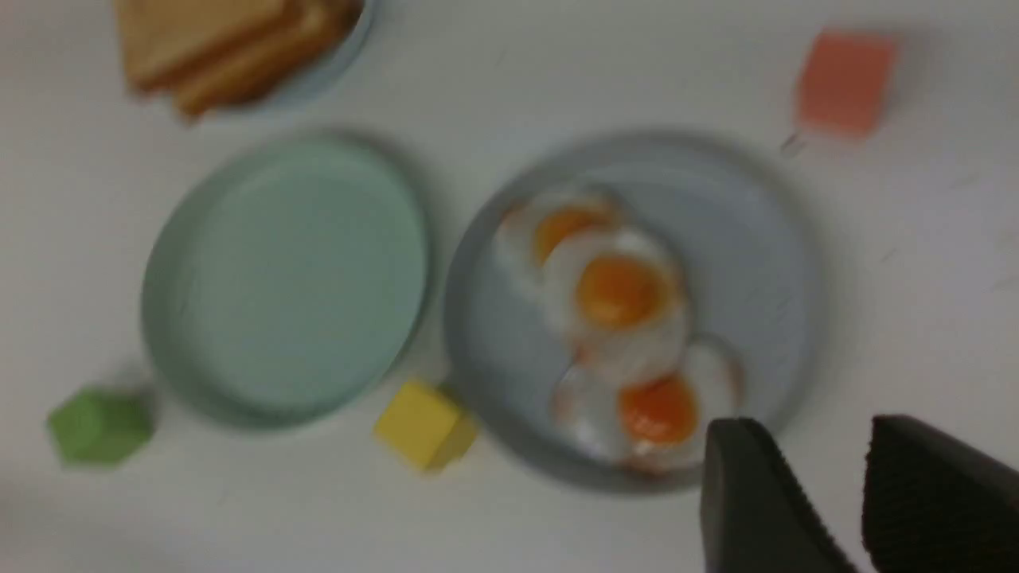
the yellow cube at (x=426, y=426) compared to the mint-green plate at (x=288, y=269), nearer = yellow cube
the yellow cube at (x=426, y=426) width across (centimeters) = 5
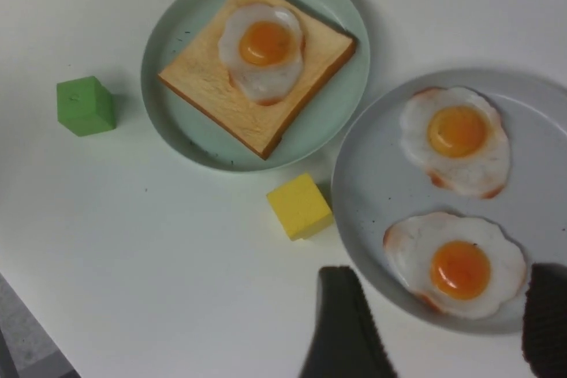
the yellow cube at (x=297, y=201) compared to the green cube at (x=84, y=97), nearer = yellow cube
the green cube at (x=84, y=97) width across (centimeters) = 5
